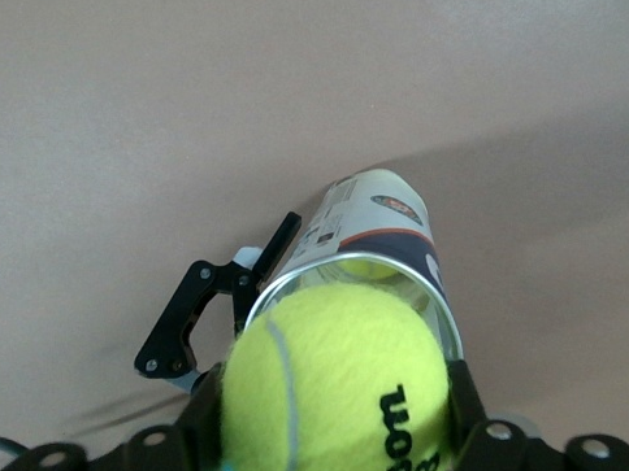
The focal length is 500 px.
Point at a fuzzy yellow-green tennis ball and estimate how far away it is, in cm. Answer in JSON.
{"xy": [337, 417], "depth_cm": 11.9}
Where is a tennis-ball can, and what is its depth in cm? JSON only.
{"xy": [365, 235], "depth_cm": 18.9}
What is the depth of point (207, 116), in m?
0.358
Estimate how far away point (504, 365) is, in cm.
39.5
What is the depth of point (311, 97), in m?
0.354
